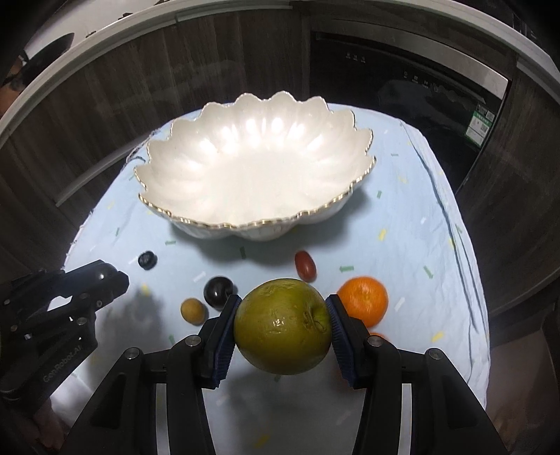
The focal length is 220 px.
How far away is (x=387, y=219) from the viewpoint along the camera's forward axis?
0.225 meters

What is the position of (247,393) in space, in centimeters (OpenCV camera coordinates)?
(-2.6, 12.9, 13.2)

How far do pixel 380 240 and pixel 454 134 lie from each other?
0.352 m

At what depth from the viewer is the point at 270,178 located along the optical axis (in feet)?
0.882

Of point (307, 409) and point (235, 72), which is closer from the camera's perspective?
point (307, 409)

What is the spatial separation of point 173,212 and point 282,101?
0.800 feet

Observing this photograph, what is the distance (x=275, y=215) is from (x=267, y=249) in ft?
0.124

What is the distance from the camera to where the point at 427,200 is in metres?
0.238

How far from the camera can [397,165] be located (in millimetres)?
282

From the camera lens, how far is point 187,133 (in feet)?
0.951

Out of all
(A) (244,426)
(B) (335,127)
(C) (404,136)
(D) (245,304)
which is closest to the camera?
(D) (245,304)

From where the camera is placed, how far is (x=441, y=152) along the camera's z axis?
369 millimetres

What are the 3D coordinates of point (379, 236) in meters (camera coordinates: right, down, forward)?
(0.106, 0.008, 0.213)

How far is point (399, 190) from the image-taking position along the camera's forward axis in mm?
252

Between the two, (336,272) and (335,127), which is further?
(335,127)

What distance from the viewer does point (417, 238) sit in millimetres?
206

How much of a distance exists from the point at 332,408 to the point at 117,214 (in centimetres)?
35.4

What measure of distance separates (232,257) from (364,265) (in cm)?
13.0

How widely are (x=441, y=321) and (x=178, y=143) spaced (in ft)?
1.290

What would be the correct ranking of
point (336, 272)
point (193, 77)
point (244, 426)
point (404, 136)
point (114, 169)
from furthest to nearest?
point (114, 169) > point (193, 77) > point (404, 136) > point (336, 272) > point (244, 426)

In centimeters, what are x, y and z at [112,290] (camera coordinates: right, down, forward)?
(-12.7, 4.5, 12.2)

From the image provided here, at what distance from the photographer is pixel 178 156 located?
0.279 m
